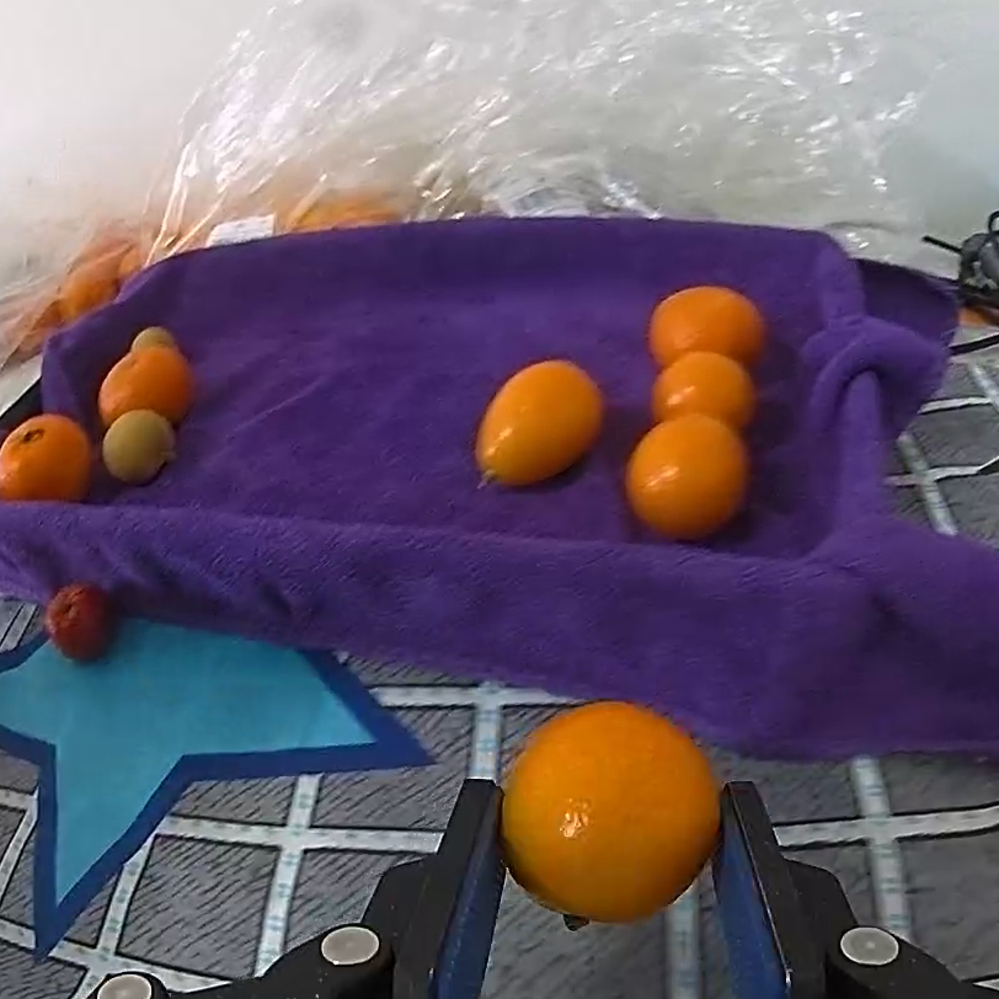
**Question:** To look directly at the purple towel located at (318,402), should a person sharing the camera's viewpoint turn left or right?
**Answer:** left

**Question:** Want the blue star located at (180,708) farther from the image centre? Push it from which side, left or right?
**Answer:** right

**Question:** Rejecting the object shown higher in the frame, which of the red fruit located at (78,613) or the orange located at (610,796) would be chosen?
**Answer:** the orange

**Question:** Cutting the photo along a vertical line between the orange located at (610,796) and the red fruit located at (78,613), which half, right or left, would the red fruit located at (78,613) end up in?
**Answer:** left

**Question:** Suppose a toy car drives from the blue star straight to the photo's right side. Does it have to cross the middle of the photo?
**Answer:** yes

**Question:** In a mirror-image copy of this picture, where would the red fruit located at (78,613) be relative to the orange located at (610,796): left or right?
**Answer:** right

